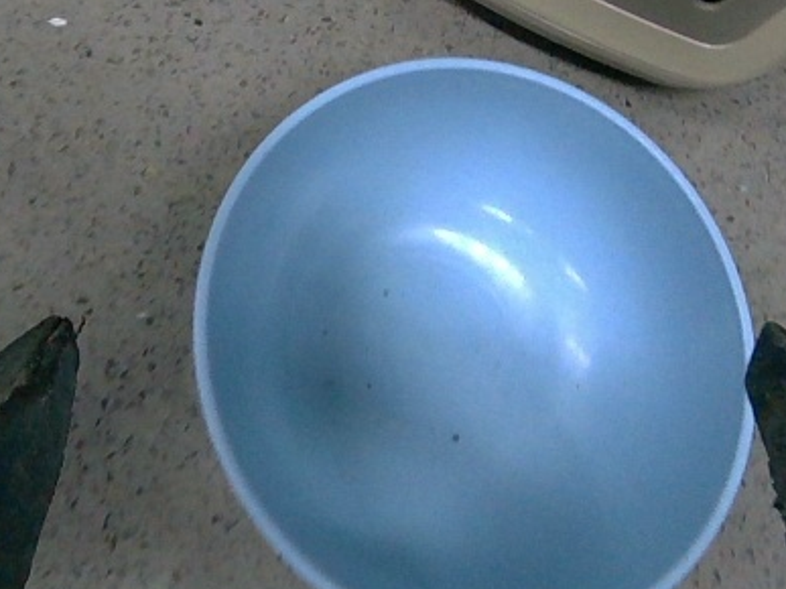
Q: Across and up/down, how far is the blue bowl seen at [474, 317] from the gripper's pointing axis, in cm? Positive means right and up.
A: [3.2, -8.2]
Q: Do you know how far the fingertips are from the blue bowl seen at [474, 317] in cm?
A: 14.2
